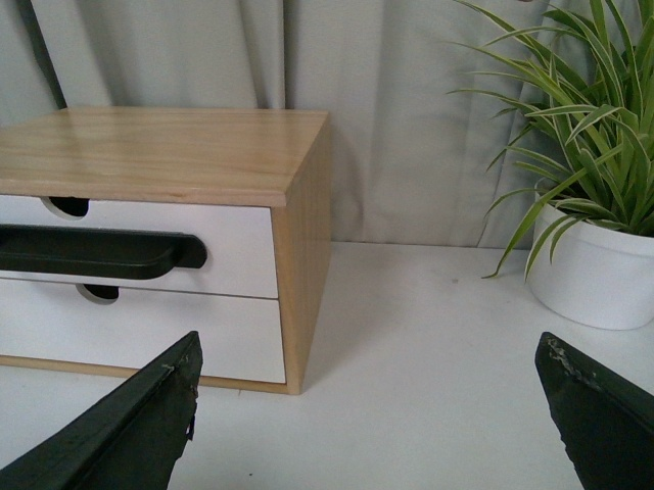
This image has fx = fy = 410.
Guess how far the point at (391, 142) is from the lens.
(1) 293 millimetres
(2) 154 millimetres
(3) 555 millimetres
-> 3
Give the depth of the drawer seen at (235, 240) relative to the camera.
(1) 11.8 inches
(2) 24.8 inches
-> 1
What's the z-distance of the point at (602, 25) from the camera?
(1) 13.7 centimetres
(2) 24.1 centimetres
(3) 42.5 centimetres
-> 3
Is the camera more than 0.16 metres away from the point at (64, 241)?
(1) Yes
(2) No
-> 1
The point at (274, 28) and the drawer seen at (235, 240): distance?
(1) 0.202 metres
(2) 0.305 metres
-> 2
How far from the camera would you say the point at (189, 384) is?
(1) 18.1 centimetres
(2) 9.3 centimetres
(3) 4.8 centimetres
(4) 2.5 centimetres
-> 2
